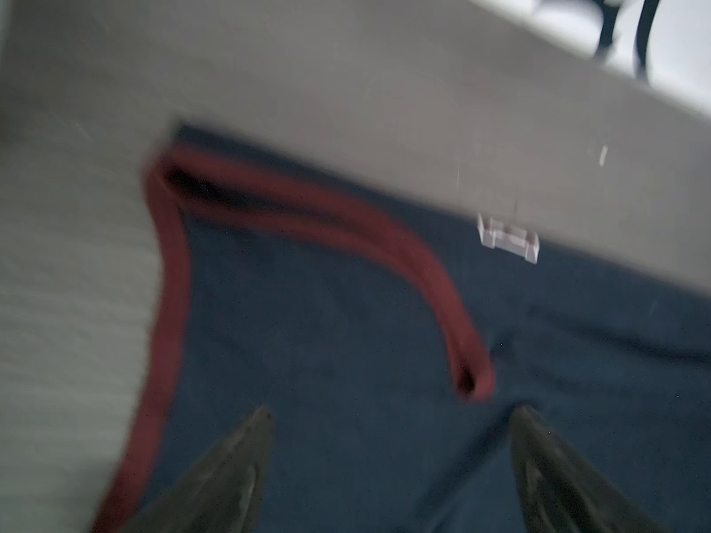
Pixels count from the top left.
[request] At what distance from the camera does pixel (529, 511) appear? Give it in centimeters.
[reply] The camera is 8.1 cm from pixel (529, 511).
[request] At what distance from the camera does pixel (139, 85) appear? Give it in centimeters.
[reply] The camera is 21.0 cm from pixel (139, 85).
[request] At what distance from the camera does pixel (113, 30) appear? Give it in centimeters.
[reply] The camera is 21.0 cm from pixel (113, 30).
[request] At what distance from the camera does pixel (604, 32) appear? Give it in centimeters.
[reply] The camera is 31.9 cm from pixel (604, 32).
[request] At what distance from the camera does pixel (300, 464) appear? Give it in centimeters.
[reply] The camera is 20.6 cm from pixel (300, 464).
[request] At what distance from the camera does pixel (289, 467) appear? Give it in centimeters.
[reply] The camera is 20.5 cm from pixel (289, 467).
